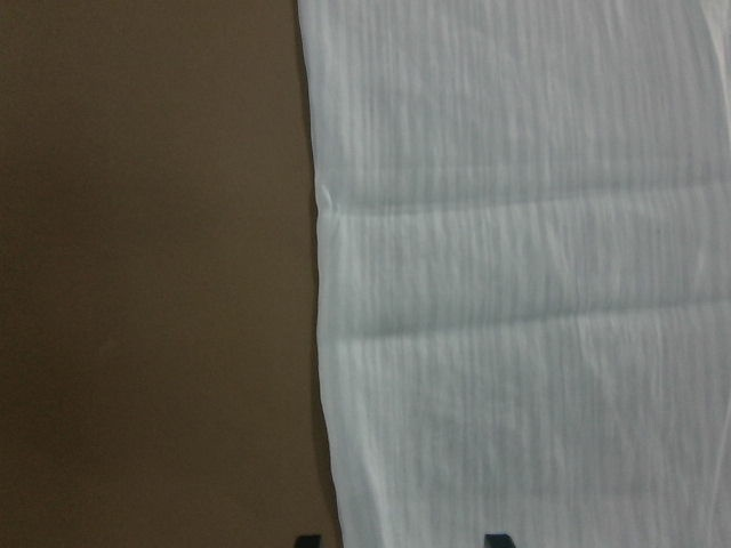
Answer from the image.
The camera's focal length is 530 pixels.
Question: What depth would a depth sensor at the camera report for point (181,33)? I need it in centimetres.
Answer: 19.3 centimeters

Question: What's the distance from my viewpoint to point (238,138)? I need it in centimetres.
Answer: 18.9 centimeters

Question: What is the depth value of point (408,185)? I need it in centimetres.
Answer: 18.7 centimeters

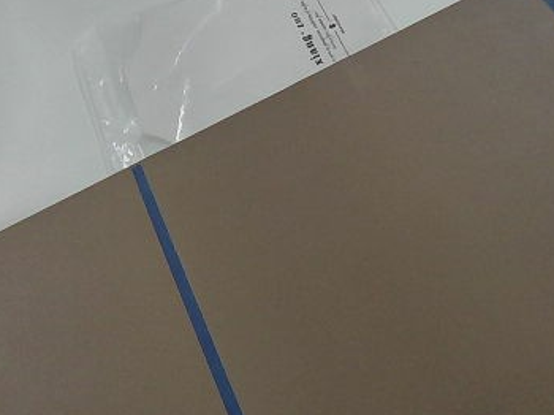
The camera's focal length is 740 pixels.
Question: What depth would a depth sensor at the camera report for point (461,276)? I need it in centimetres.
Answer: 55.4 centimeters

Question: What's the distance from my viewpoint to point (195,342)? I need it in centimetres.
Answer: 57.8 centimeters

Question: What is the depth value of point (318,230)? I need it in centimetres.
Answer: 59.8 centimeters

